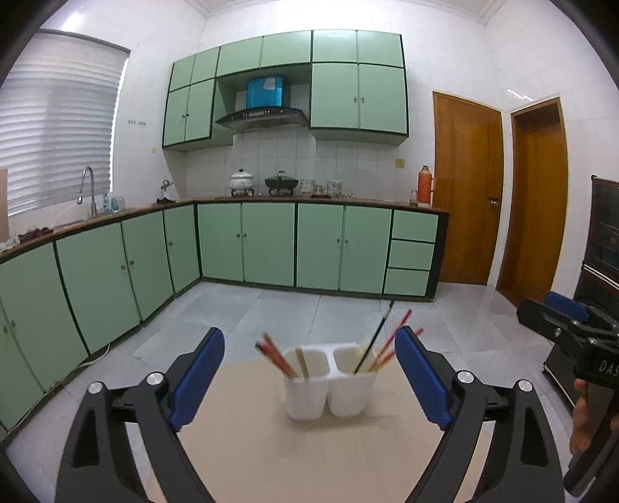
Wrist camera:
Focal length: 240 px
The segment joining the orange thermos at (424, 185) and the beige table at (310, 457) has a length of 196 cm.
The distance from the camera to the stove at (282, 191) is 204 cm.
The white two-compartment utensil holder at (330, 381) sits 32 cm from the camera.
